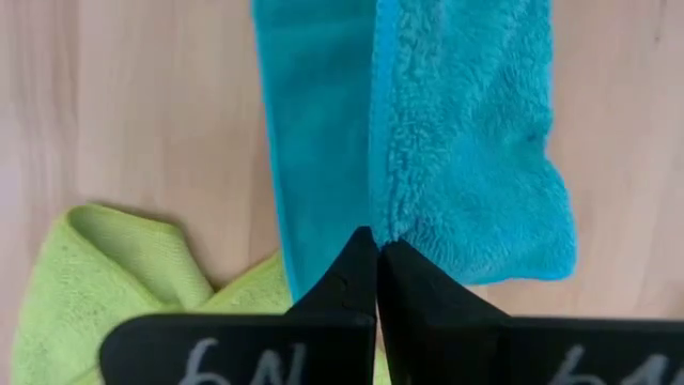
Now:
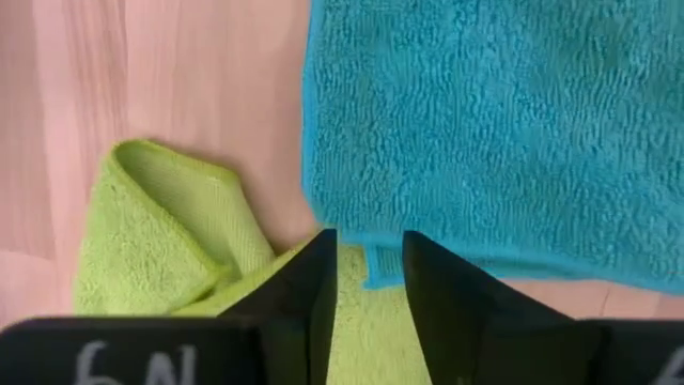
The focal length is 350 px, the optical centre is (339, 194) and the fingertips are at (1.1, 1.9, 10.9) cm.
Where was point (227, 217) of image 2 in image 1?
[171, 264]
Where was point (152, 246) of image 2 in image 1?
[101, 295]
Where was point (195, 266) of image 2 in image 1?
[143, 308]
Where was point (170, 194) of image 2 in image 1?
[119, 248]
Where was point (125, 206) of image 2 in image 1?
[76, 262]
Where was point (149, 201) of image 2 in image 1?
[99, 255]
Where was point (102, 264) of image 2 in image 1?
[48, 317]
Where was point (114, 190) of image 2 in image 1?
[65, 249]
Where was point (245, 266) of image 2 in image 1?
[189, 303]
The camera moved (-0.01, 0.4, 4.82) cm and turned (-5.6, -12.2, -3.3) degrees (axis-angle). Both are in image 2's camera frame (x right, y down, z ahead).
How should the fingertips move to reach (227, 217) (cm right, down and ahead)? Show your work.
Match in image 1: (171, 264)
Lens distortion: small
With the camera's turn undone = (171, 264) rotated by (5.6, 12.2, 3.3) degrees = (254, 218)
Shift in x = 254 - 227 = 27 px
Pixels from centre = 254 - 339 = -85 px
Depth = (focal length * move right - pixels from centre * move ahead) / shift = (350 * (-0.01) - (-85) * 4.82) / 27 = (-3.5 - (-409.7)) / 27 = 406.2 / 27 = 15.0 cm
Right of the camera = (x - centre x) * depth / focal length = (227 - 339) * 15.0 / 350 = -4.8 cm
Down from the camera = (y - centre y) * depth / focal length = (217 - 194) * 15.0 / 350 = 1.0 cm
From the fingertips = (right, down, depth) - fingertips = (-4.8, 1.0, 15.0) - (1.1, 1.9, 10.9) = (-5.9, -0.9, 4.1) cm
Between the fingers? no
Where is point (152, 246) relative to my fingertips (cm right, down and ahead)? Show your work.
Match in image 1: (101, 295)
Lens distortion: small
With the camera's turn undone = (101, 295) rotated by (5.6, 12.2, 3.3) degrees = (197, 240)
Shift in x = 197 - 152 = 45 px
Pixels from centre = 197 - 339 = -142 px
Depth = (focal length * move right - pixels from centre * move ahead) / shift = (350 * (-0.01) - (-142) * 4.82) / 45 = (-3.5 - (-684.44)) / 45 = 680.94 / 45 = 15.1 cm
Right of the camera = (x - centre x) * depth / focal length = (152 - 339) * 15.1 / 350 = -8.1 cm
Down from the camera = (y - centre y) * depth / focal length = (246 - 194) * 15.1 / 350 = 2.2 cm
From the fingertips = (right, down, depth) - fingertips = (-8.1, 2.2, 15.1) - (1.1, 1.9, 10.9) = (-9.2, 0.3, 4.2) cm
Between the fingers? no
